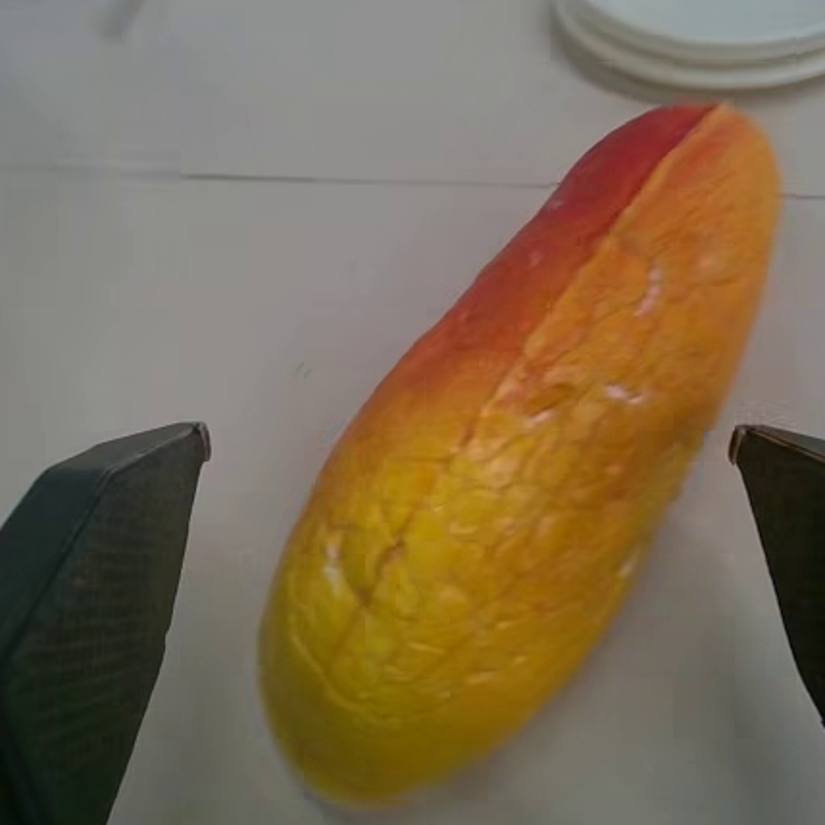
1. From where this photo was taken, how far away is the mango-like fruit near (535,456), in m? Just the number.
0.09
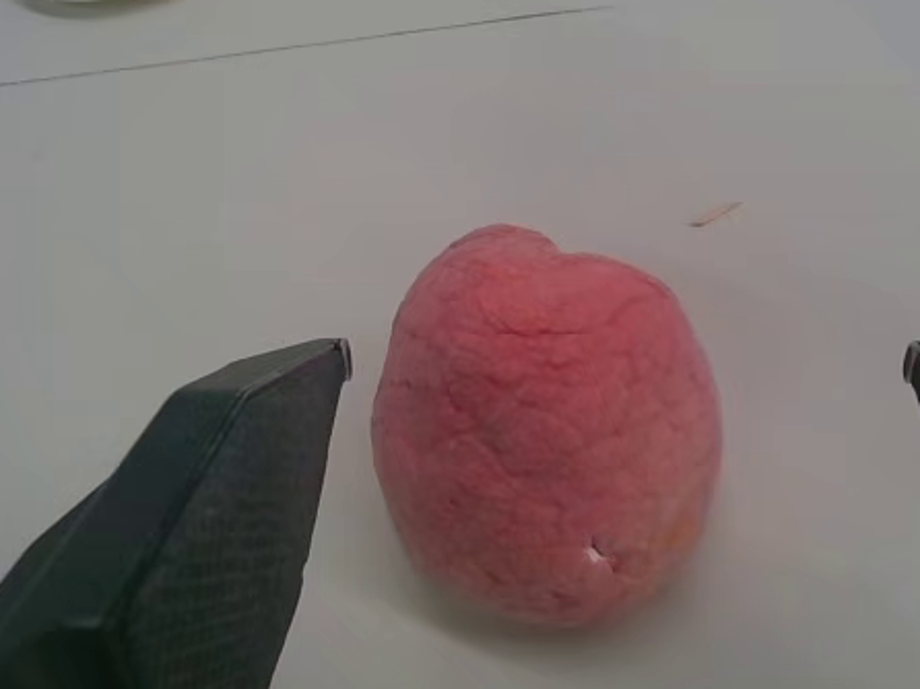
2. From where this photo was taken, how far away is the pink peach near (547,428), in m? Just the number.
0.12
